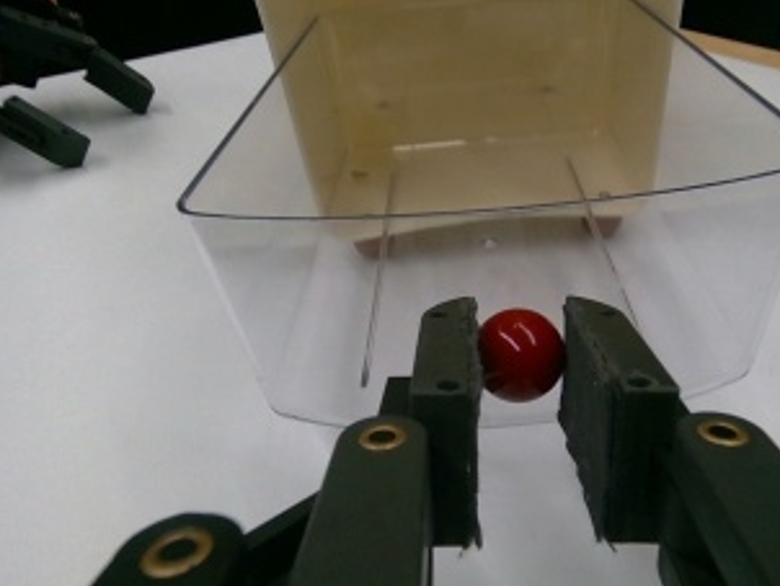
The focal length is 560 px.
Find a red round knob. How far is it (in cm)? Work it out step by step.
Location: (520, 336)
Edges: (515, 311), (530, 398)
Size in the image = sqrt((530 - 515)**2 + (398 - 311)**2) = 88 px
True size ~ 1.5 cm
Distance from the camera = focal length * true size / size in the image = 560 * 1.5 / 88 = 9.5 cm
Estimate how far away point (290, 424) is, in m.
0.169
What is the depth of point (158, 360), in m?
0.194
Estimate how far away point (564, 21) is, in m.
0.278
